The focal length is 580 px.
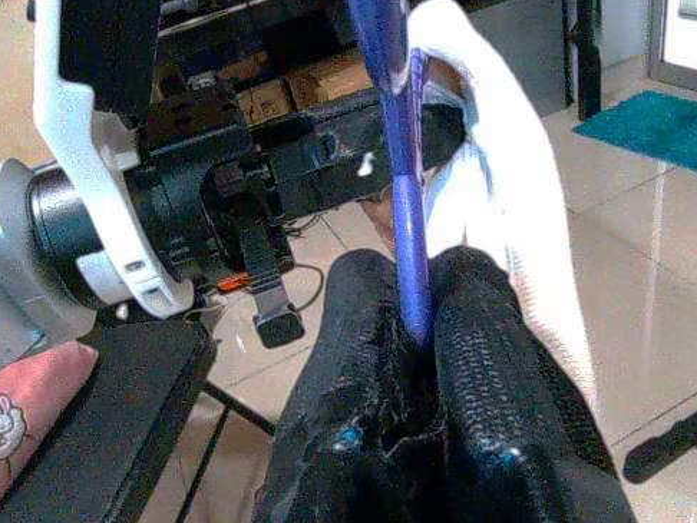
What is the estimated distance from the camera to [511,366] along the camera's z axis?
64 millimetres

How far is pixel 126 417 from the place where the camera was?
84.8cm

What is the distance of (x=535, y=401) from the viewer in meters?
0.060

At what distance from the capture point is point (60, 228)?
0.171 m

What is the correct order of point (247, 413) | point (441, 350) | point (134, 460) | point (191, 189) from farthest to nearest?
point (247, 413) > point (134, 460) > point (191, 189) > point (441, 350)

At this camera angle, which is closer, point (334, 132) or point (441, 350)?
point (441, 350)

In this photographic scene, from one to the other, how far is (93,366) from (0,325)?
824 mm

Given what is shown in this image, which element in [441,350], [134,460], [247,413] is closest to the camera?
[441,350]

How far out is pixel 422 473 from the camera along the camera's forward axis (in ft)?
0.215

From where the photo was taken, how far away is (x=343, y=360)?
0.069m

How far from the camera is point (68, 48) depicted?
0.128 meters

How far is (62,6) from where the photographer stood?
0.124 m

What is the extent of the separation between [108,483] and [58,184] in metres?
0.710

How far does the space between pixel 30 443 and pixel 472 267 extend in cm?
90.4

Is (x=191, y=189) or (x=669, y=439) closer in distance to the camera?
(x=191, y=189)

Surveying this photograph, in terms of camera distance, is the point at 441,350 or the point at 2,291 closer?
the point at 441,350

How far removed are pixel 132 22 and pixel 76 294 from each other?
89 millimetres

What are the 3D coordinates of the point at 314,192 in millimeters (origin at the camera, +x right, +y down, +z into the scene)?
(-10, -22, 180)

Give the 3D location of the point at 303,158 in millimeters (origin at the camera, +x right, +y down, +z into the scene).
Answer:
(-13, -31, 175)

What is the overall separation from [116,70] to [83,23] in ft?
0.039

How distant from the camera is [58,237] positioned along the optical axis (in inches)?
6.77

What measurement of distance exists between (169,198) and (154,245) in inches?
0.59

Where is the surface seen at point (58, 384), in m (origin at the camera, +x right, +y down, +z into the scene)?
(-0.415, 0.175, 0.867)
